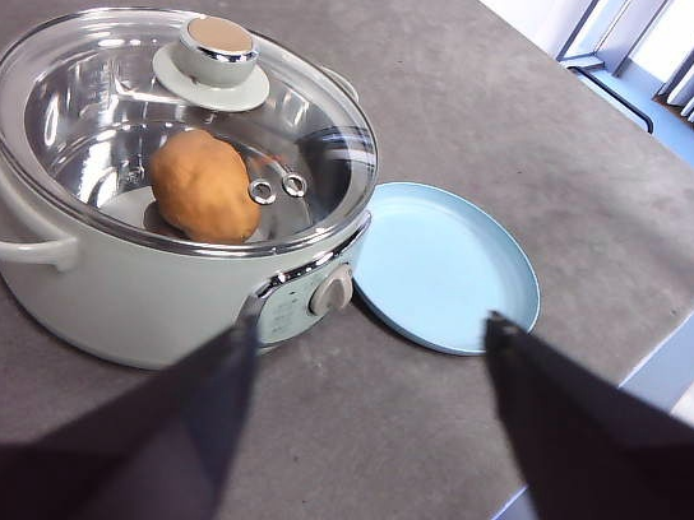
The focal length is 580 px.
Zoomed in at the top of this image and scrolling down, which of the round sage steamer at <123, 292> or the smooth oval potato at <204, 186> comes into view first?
the smooth oval potato
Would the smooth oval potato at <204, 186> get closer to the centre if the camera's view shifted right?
no
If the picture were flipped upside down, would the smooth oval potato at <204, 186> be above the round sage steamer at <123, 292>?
no
